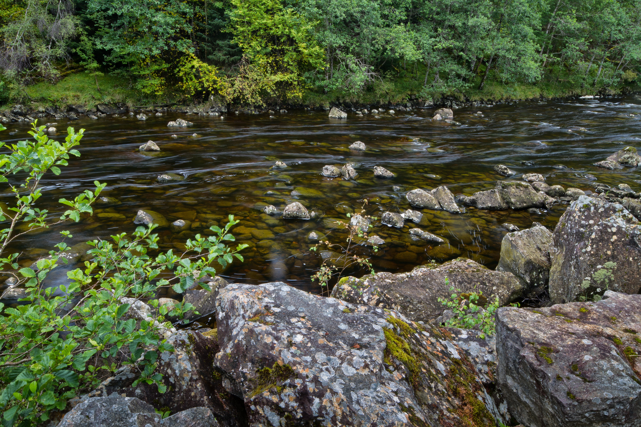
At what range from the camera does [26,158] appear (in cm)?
234

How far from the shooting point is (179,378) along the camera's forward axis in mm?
2465

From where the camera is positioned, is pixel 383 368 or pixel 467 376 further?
pixel 467 376

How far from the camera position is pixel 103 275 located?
2580 millimetres

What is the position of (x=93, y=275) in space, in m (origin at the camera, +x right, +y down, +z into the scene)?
(-1.80, 0.49, 2.72)

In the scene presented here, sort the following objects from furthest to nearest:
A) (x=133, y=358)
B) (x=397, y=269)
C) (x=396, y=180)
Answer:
(x=396, y=180) > (x=397, y=269) > (x=133, y=358)

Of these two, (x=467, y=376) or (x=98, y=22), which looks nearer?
(x=467, y=376)

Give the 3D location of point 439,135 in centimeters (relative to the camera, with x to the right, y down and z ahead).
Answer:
(605, -394, 1742)

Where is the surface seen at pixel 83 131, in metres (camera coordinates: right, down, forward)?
(-1.63, -0.57, 2.37)

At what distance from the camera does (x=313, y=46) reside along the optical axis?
904 inches

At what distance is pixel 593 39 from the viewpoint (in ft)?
119

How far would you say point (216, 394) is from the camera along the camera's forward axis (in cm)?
250

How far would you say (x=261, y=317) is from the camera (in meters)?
2.62

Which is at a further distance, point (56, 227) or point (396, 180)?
point (396, 180)

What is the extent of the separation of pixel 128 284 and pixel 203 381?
130 cm

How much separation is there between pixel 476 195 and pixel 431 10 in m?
23.5

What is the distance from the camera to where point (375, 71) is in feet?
92.5

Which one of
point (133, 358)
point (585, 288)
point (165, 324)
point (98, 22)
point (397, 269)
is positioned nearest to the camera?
point (133, 358)

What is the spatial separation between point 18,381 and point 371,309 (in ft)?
7.66

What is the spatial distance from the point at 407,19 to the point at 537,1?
10.5m

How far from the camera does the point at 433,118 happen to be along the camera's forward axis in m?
22.1

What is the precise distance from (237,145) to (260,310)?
43.5 ft

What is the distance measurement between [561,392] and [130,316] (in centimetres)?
362
